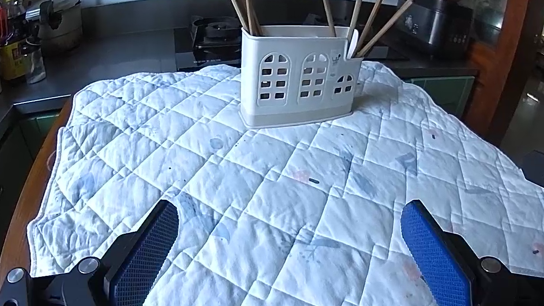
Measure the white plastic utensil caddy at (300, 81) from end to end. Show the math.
Actual size ≈ 15.7 cm
Opposite edges: (300, 26), (300, 123)
Size in the image = 123 − 26 = 97 px
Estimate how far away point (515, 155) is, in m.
1.952
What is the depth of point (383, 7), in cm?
132.0
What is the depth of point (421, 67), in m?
0.894
